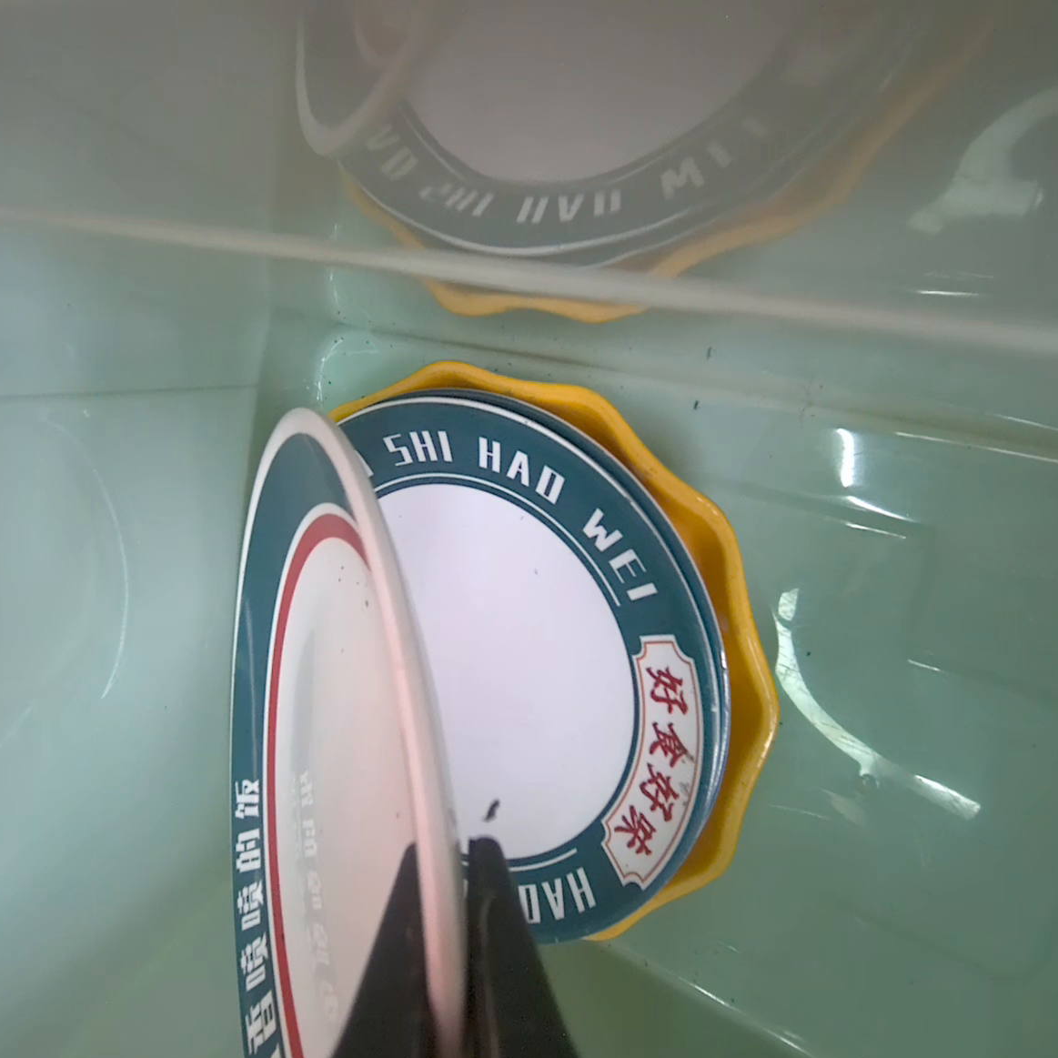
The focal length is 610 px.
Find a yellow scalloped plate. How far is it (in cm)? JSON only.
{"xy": [582, 407], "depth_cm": 18.7}
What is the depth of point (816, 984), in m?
0.21
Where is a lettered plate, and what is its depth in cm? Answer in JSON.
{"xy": [559, 597], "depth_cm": 20.3}
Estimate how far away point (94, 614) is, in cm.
21.3
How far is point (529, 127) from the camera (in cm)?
20.2
